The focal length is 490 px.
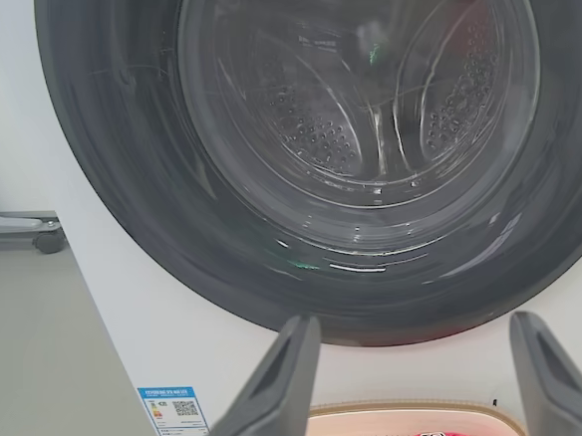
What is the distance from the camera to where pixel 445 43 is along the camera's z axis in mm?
405

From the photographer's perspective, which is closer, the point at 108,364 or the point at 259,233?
the point at 259,233

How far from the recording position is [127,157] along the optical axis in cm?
43.8

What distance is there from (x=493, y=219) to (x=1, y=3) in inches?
16.63

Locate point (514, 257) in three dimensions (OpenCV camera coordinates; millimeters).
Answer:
(191, 35, 398)

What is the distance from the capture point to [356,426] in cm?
51.1

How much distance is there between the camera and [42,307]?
3.342 feet

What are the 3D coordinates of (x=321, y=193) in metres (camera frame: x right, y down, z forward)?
(0.031, -0.023, 0.501)

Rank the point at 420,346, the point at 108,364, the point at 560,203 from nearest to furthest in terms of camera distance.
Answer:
the point at 560,203 → the point at 420,346 → the point at 108,364

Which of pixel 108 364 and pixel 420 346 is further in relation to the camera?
pixel 108 364

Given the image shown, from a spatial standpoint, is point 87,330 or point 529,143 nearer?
point 529,143

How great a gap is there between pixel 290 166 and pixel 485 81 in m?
0.200

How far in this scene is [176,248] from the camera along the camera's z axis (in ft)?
1.546

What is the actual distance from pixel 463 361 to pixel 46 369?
662 millimetres

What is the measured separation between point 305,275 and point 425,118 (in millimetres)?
181

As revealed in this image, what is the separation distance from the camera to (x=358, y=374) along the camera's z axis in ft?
1.779

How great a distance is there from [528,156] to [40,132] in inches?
16.17

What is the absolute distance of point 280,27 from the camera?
439 mm

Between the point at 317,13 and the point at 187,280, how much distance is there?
0.862 feet

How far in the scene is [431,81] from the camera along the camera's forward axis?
427mm

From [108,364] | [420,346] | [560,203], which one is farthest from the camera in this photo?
[108,364]

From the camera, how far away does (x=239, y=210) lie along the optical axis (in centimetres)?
47.4

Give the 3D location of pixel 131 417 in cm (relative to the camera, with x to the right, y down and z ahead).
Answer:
(-21.7, 27.8, 73.0)
